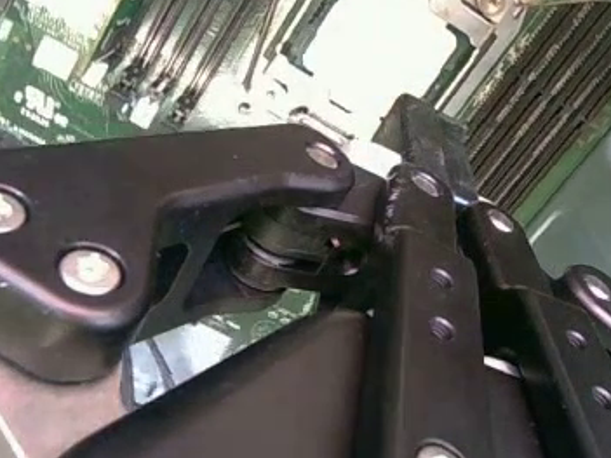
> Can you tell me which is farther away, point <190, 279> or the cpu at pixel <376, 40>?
cpu at pixel <376, 40>
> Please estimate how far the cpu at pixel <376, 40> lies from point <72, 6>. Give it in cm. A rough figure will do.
11
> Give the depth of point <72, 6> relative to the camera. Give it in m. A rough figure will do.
0.25
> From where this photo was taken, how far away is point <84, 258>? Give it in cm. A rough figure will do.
7
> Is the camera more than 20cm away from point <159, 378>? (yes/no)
Yes
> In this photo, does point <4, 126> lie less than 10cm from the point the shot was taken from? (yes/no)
No
